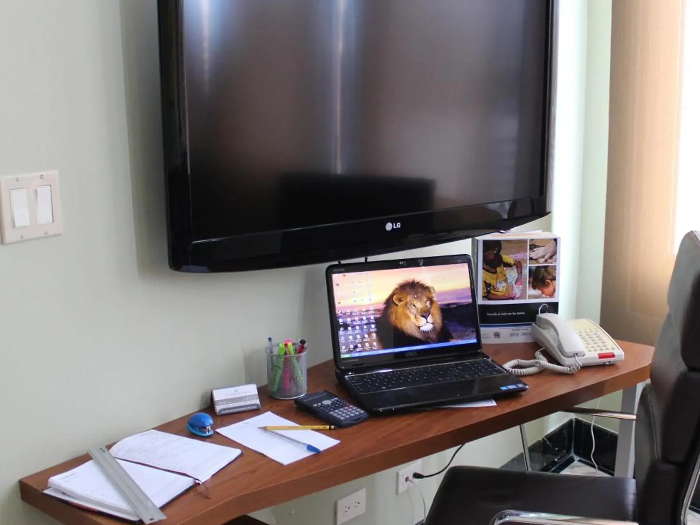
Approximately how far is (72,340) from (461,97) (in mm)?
1074

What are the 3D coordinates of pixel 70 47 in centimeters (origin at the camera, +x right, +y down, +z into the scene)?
(-50, -39, 160)

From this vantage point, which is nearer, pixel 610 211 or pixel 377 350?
pixel 377 350

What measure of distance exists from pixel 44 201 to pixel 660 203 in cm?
193

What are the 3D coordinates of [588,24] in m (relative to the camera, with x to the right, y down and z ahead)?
(0.80, -0.80, 2.89)

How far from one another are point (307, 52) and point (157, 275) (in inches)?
22.0

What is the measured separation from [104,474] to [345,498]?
88 cm

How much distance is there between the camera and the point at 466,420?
1.84 metres

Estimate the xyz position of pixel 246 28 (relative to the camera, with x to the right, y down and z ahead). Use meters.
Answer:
(-0.21, -0.46, 1.75)

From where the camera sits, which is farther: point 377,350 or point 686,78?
point 686,78

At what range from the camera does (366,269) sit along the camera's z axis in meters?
2.10

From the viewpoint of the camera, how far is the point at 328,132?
191 cm

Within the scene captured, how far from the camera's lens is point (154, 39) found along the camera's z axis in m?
1.73

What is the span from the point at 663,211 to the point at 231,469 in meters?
1.74

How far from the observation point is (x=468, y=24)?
2116mm

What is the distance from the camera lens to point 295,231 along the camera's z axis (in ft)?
6.24

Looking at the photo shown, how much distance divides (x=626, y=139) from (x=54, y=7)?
1886 millimetres

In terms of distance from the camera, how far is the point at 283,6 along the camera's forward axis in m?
1.79

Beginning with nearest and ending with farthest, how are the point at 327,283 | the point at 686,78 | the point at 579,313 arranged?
the point at 327,283 → the point at 686,78 → the point at 579,313

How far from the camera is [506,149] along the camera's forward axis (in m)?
2.28

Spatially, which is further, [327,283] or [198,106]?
[327,283]

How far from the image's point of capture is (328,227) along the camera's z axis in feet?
6.42

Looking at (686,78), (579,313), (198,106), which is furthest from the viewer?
(579,313)
